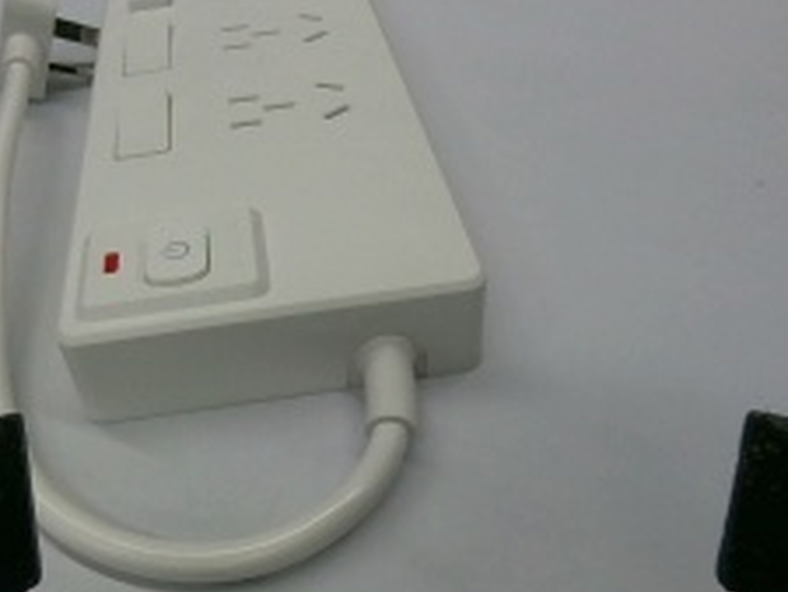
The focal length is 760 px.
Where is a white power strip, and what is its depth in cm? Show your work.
Pixel: (267, 243)
Opposite edges: (78, 196), (450, 196)
Size in the image = 450 - 78 = 372 px
Real size ~ 8.6 cm
Depth = focal length * real size / size in the image = 760 * 8.6 / 372 = 17.6 cm
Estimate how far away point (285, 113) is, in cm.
19.5
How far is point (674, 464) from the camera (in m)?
0.144
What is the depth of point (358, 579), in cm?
13.4
